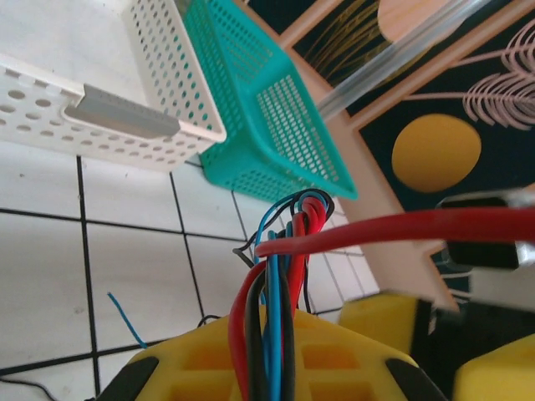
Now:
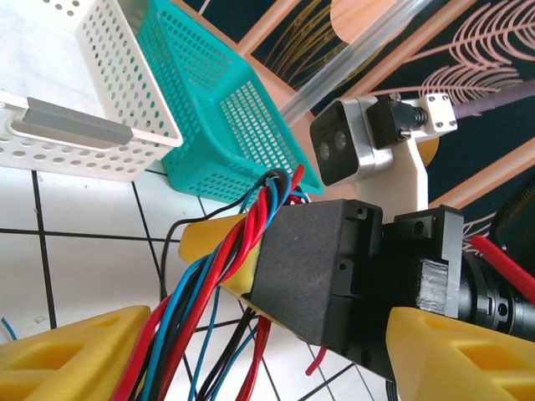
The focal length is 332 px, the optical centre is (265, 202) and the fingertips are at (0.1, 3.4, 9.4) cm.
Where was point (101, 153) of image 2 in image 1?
[145, 143]
